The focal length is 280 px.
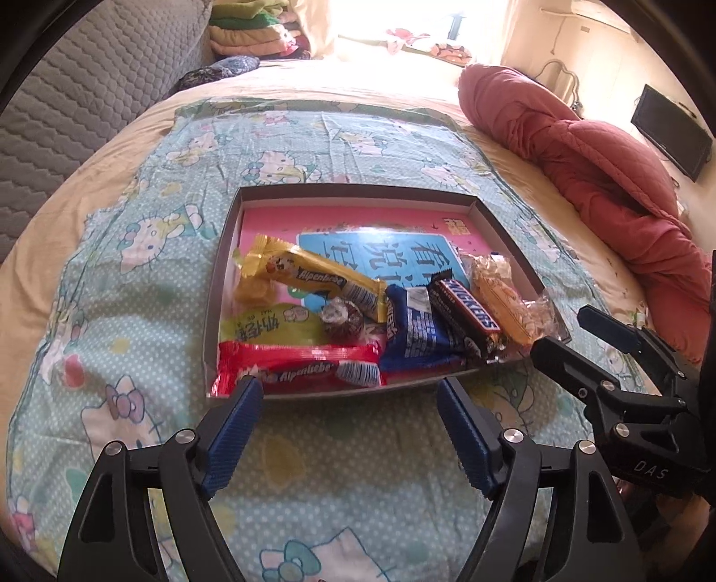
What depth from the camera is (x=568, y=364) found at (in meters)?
0.11

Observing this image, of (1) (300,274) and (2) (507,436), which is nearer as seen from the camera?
(2) (507,436)

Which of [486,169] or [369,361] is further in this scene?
[486,169]

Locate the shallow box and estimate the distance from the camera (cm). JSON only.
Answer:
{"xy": [358, 190], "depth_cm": 29.8}

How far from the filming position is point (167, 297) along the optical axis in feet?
0.67

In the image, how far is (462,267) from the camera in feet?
0.92

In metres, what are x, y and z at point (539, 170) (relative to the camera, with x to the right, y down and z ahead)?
(0.557, -0.408, 0.611)

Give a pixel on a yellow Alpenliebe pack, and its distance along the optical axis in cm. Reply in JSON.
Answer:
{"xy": [313, 278], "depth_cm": 19.8}

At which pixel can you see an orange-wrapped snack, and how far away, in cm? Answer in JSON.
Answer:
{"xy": [506, 305], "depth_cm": 19.8}

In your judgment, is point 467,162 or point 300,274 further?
point 467,162

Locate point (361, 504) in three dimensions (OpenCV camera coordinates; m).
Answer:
(0.006, 0.124, 0.141)

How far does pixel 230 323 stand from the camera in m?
0.19

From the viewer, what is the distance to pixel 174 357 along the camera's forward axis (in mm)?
175

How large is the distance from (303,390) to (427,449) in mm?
95

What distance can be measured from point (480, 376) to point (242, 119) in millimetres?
601

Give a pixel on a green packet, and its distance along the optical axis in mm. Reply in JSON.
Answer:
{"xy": [269, 325], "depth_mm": 189}

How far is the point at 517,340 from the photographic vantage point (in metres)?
0.19

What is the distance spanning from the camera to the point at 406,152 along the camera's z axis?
44.0 cm

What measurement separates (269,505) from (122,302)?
8.32 inches

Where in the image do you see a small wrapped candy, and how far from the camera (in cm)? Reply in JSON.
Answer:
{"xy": [343, 316], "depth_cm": 17.9}

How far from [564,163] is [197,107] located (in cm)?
95.4

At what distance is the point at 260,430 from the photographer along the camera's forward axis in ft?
0.52

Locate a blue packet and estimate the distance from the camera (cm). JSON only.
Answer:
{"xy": [416, 336], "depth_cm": 18.5}
